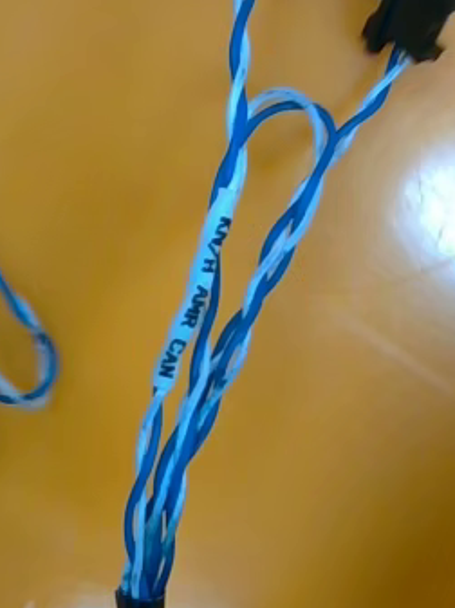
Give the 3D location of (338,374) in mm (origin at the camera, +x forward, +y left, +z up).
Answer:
(116, -17, -11)

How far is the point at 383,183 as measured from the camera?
10.8 cm

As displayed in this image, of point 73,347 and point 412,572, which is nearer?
point 73,347

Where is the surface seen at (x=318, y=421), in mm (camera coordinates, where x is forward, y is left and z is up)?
(117, -15, -19)

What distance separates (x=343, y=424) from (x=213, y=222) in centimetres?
4.0

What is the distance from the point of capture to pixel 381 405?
119 mm

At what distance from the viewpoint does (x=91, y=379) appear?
10.9cm

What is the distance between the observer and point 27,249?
0.101 metres

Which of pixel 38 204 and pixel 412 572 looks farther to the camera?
pixel 412 572

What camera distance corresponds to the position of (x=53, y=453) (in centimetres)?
11.1

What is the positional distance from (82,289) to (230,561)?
0.056 metres

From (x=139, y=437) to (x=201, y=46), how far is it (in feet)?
0.187

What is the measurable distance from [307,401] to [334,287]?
0.062 feet

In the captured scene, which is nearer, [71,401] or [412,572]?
[71,401]

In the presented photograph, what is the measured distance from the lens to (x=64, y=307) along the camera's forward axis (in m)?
0.105

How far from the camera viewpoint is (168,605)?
123 mm

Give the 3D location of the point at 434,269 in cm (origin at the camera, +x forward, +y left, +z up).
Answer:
(11.4, -3.1, 0.5)

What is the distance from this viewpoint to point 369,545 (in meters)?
0.126

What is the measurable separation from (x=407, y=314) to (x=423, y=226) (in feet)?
0.044

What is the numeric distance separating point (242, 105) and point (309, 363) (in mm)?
40

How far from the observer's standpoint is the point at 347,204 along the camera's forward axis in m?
0.108
